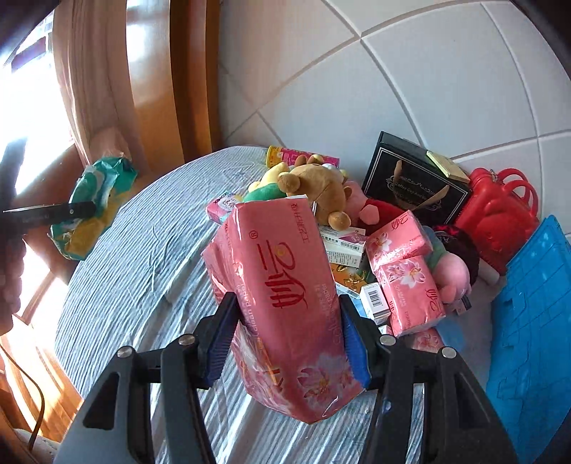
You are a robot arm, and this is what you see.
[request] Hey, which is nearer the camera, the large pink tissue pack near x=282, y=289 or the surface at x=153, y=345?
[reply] The large pink tissue pack near x=282, y=289.
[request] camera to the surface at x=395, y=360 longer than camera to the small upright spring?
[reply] Small upright spring not visible.
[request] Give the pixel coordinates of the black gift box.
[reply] x=410, y=181
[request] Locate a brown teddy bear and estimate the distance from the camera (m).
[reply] x=321, y=188, 0.359 metres
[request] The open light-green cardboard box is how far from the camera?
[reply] Not in view.
